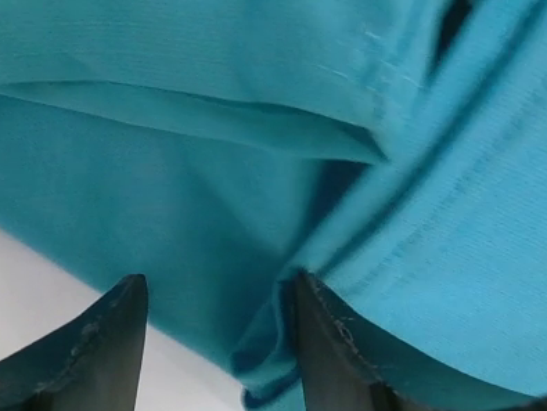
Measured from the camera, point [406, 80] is 11.0 cm away.
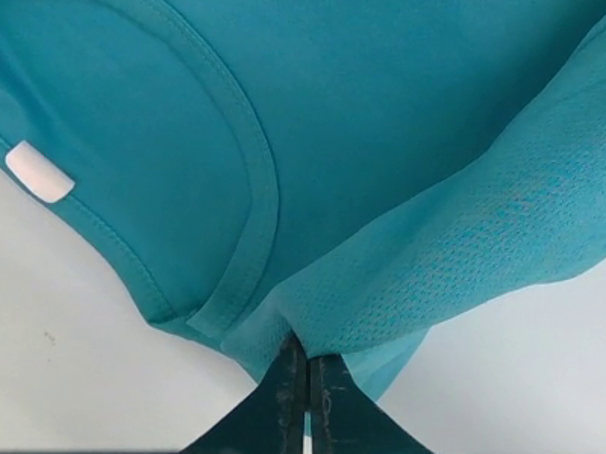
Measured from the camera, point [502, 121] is 20.8 cm away.
